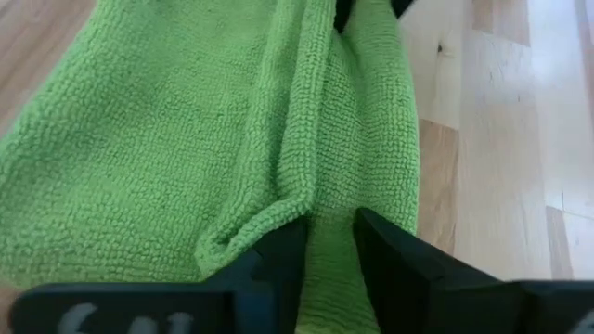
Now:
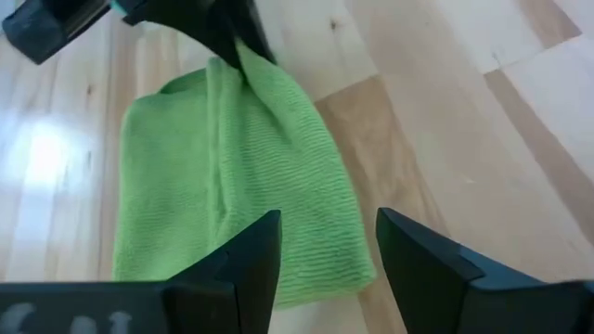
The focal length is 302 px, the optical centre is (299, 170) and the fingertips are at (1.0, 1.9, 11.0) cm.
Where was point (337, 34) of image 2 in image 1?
[440, 59]
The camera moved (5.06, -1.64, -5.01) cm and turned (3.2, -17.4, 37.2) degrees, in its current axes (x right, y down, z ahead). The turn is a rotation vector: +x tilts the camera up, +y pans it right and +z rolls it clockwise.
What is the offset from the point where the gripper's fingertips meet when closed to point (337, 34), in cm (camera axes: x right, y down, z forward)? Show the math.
In image 1: (440, 59)
Lens distortion: small
With the camera's turn undone = (440, 59) rotated by (-3.2, 17.4, -37.2) degrees = (446, -40)
Disparity in x = 446 - 337 = 109 px
Pixels from centre = 446 - 299 = 147 px
Depth = (focal length × move right - pixels from centre × move ahead) / disparity = (302 × 5.06 - 147 × (-5.01)) / 109 = (1528.12 - (-736.47)) / 109 = 2264.59 / 109 = 20.8 cm
Right of the camera = (x - centre x) × depth / focal length = (337 - 299) × 20.8 / 302 = 2.6 cm
Down from the camera = (y - centre y) × depth / focal length = (34 - 170) × 20.8 / 302 = -9.4 cm
Offset = (right, down, depth) - fingertips = (2.6, -9.4, 20.8) - (1.0, 1.9, 11.0) = (1.6, -11.3, 9.8) cm
Is that point where the fingertips would close? no
